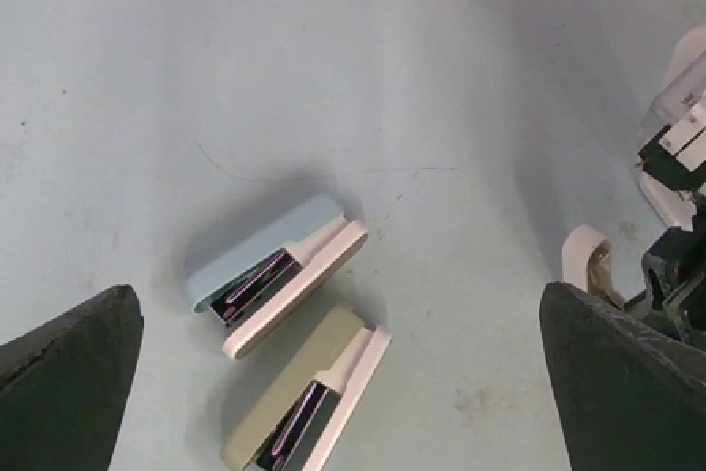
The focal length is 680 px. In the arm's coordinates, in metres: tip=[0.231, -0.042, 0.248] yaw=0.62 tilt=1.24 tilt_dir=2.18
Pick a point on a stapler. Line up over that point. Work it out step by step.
Stapler: at (255, 285)
Where the gripper would land: (326, 397)
Error right in the image ≈ -0.040 m
Error up in the image ≈ 0.058 m
Image right, in the arm's axes = (cos(yaw), sin(yaw)) = (cos(0.62), sin(0.62)) = (0.814, 0.581)
Image up, in the arm's axes = (-sin(yaw), cos(yaw)) = (-0.581, 0.814)
Move = error right * image right + error up * image up = -0.040 * (0.814, 0.581) + 0.058 * (-0.581, 0.814) = (-0.066, 0.024) m
New position = tip + move = (0.231, -0.042) + (-0.066, 0.024) = (0.165, -0.018) m
Distance to move = sqrt((-0.066)^2 + 0.024^2) = 0.070 m
Lined up before moving (within 0.02 m)? 0.070 >= 0.02, so no
